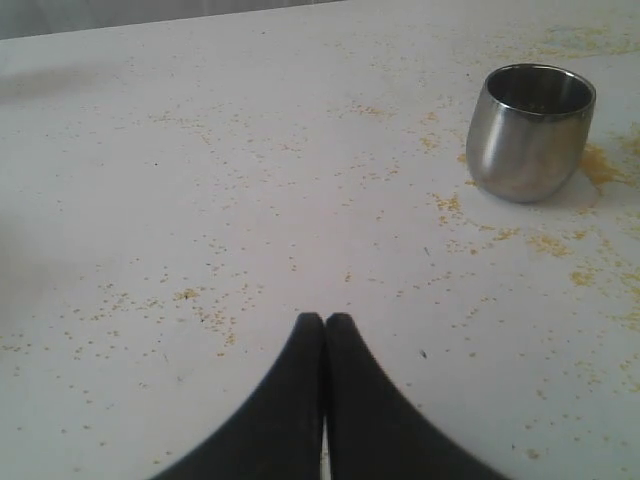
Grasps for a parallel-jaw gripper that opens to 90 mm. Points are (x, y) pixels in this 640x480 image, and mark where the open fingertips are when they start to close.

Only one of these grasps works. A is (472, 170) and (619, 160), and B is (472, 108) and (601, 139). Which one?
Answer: B

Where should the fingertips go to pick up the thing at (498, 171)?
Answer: [[459, 117], [601, 139]]

